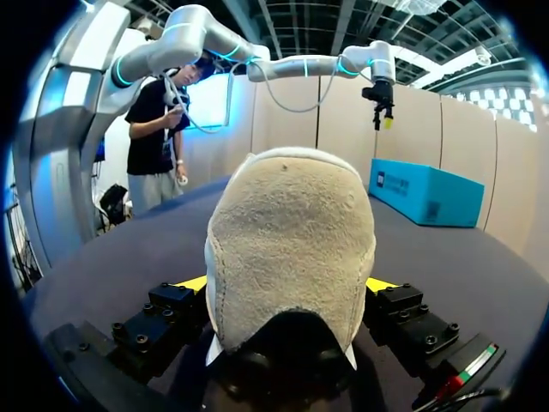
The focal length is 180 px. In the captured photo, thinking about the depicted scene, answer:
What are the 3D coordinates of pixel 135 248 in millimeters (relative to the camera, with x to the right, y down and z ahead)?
(-216, 53, 188)

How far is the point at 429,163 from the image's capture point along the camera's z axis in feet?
4.73

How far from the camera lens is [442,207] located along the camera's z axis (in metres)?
0.33

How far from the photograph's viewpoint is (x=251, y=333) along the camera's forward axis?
0.05 meters

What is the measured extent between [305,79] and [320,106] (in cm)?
33.6

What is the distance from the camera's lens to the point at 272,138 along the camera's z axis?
1748 millimetres

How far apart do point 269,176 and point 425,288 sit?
0.707 feet

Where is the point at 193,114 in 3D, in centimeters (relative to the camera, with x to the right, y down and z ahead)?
(-105.5, -109.6, 164.0)

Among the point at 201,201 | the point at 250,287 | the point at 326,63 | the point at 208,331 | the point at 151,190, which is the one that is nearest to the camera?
the point at 250,287

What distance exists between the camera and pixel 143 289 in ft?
0.41

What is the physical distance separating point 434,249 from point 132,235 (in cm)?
52.0

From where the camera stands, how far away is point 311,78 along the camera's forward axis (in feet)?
4.47

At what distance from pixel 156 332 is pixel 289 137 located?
178.1 cm

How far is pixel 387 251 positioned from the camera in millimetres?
236

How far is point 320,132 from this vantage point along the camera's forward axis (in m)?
1.52

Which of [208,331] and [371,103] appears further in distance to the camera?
[371,103]

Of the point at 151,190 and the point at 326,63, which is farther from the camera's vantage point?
the point at 151,190
